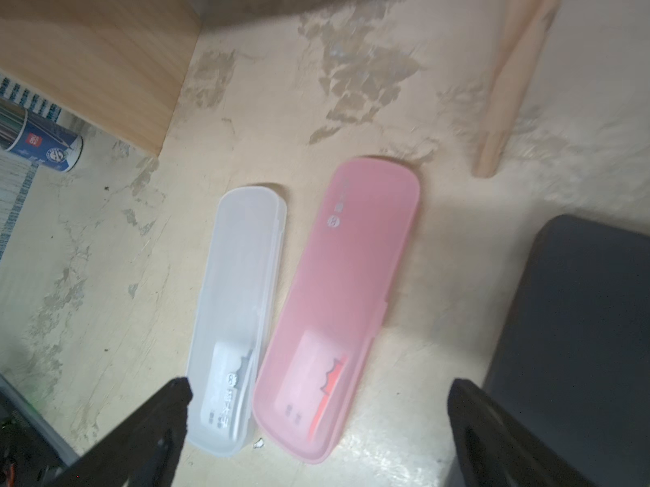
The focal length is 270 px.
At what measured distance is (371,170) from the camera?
9.07 inches

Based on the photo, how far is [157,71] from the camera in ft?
1.133

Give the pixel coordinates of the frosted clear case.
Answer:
(241, 303)

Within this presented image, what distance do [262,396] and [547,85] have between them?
31.7 centimetres

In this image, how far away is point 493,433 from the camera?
0.074 metres

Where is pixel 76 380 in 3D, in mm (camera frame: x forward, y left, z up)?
(327, 303, -156)

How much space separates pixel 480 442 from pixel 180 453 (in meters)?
0.094

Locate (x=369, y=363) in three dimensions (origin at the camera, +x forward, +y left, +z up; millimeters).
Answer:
(209, -34, -85)

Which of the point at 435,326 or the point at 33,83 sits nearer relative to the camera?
the point at 435,326

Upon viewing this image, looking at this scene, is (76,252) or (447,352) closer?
(447,352)

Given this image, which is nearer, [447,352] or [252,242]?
[447,352]

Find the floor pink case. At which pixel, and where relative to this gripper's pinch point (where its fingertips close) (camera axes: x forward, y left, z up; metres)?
(347, 303), offset (0.128, -0.020, 0.005)

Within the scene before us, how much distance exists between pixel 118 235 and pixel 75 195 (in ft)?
0.488

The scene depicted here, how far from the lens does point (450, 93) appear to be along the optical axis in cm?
23.1

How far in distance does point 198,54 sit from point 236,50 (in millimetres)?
72

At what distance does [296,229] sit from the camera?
25.9 centimetres

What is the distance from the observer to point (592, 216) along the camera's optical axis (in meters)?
0.178

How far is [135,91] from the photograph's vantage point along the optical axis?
326mm

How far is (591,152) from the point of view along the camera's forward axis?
0.185m
